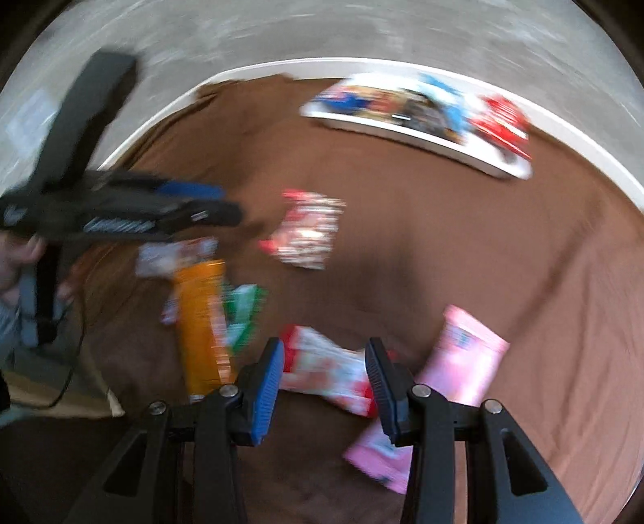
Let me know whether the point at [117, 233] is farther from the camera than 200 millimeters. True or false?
False

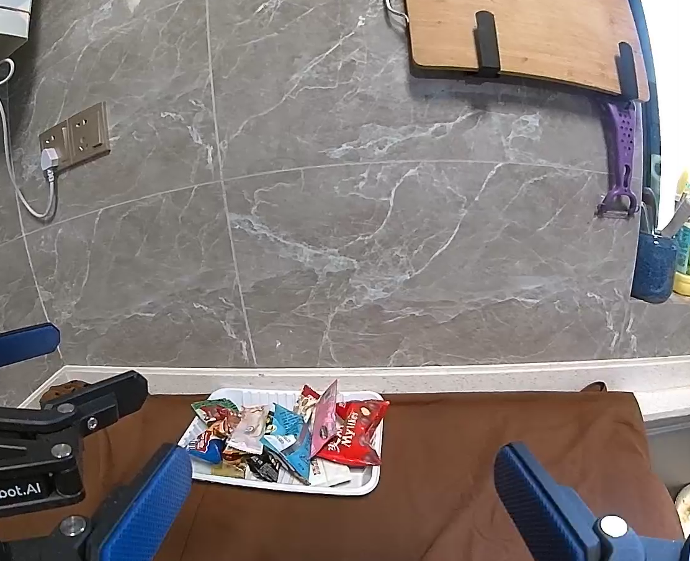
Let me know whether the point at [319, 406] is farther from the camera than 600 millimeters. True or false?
False

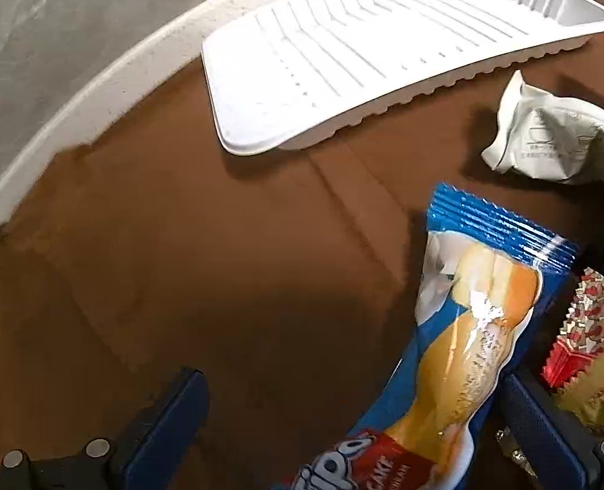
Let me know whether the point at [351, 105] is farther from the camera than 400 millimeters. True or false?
False

